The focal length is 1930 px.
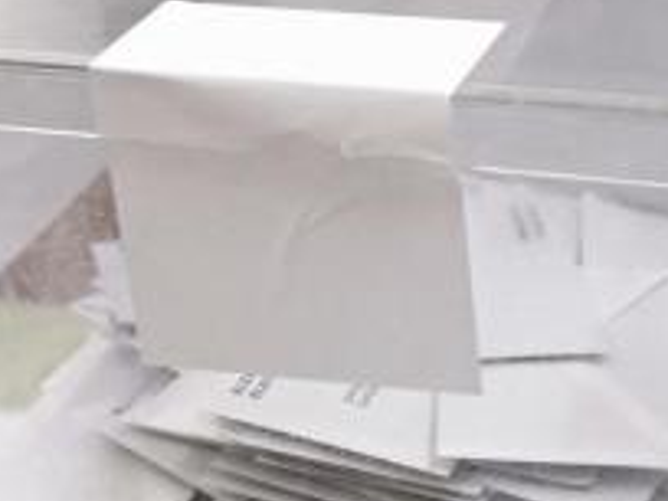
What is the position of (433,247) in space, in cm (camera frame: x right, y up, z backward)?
(4, 0, -68)

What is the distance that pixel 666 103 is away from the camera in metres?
0.64

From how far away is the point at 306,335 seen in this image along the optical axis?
2.35 feet

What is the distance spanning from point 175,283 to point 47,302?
15cm

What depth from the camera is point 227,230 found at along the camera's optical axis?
0.71 metres

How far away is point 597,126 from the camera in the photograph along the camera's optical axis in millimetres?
647

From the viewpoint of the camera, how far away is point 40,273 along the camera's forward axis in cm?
85

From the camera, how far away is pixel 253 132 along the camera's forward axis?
26.8 inches

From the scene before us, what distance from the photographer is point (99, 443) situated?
2.75ft

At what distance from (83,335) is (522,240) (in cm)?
20

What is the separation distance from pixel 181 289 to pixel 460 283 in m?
0.11

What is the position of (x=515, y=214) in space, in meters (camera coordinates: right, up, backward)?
(0.07, 0.01, -0.79)

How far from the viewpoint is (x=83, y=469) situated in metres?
0.84

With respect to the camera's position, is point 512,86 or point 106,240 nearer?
point 512,86

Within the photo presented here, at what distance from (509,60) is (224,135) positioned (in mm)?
104

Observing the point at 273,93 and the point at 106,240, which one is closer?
the point at 273,93

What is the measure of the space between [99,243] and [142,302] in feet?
0.26

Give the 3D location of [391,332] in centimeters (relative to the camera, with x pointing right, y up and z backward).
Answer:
(2, -3, -70)

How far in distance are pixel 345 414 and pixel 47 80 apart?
0.60 feet

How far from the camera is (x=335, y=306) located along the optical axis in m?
0.71
